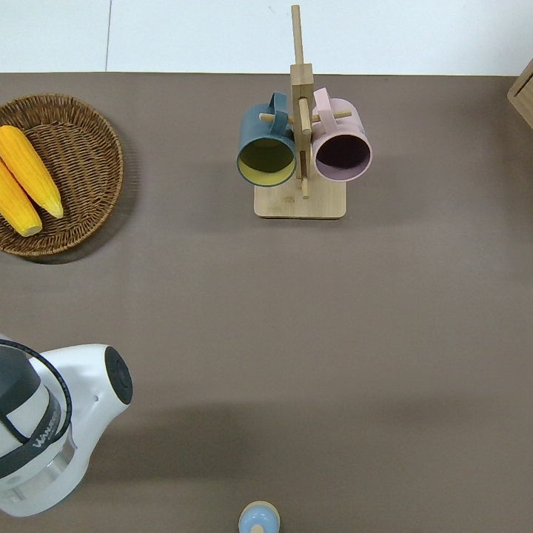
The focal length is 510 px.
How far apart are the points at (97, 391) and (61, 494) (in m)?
0.100
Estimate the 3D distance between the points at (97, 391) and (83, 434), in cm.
4.4
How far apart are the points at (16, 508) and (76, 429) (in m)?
0.082
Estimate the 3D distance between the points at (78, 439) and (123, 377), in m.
0.080
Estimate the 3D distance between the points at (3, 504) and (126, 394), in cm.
14.4
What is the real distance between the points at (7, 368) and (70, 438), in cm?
10.2
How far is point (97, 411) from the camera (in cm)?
53.1
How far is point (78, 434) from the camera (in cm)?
50.8
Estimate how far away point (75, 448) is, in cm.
50.3
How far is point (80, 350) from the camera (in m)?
0.563
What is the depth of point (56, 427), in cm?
48.3
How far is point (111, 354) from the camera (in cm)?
56.3
